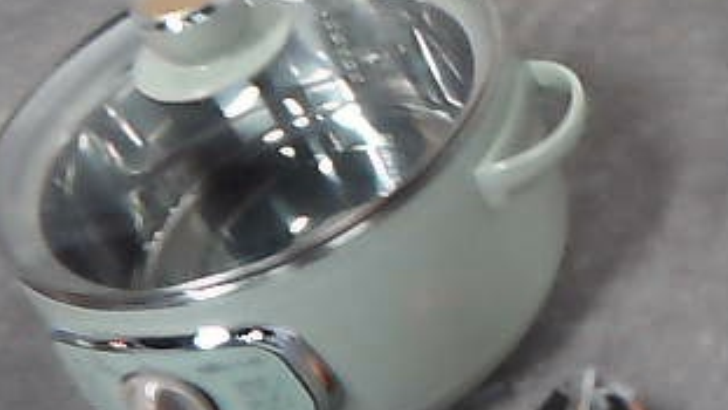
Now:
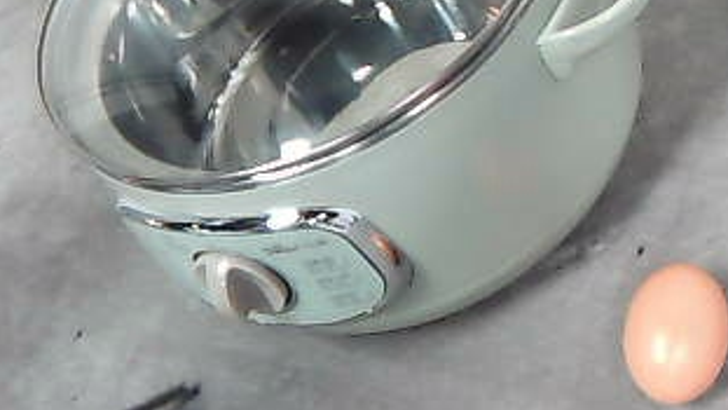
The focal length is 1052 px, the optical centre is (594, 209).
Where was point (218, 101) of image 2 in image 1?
[156, 235]
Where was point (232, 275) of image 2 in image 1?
[162, 397]
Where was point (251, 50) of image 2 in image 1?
[192, 191]
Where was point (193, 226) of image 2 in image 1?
[125, 344]
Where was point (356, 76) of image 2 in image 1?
[292, 227]
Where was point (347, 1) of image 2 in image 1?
[288, 152]
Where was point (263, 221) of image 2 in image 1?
[197, 338]
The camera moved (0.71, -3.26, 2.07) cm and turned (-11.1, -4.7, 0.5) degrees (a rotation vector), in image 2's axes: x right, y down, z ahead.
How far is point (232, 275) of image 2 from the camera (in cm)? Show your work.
In image 1: (162, 397)
Lens distortion: small
Without the rotation = (162, 397) rotated by (11.1, 4.7, -0.5) degrees = (266, 192)
Disparity in y = 192 - 275 = -83 px
Pixels from centre = 192 - 209 = -17 px
Depth = (focal length × move down - pixels from centre × move ahead) / disparity = (1052 × (-3.26) - (-17) × 2.07) / (-83) = (-3429.52 - (-35.19)) / (-83) = -3394.33 / (-83) = 40.9 cm
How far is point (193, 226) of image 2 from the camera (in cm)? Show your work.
In image 1: (125, 344)
Lens distortion: small
Without the rotation = (125, 344) rotated by (11.1, 4.7, -0.5) degrees = (228, 142)
Disparity in y = 142 - 226 = -84 px
Pixels from centre = 142 - 209 = -67 px
Depth = (focal length × move down - pixels from centre × move ahead) / disparity = (1052 × (-3.26) - (-67) × 2.07) / (-84) = (-3429.52 - (-138.69)) / (-84) = -3290.83 / (-84) = 39.2 cm
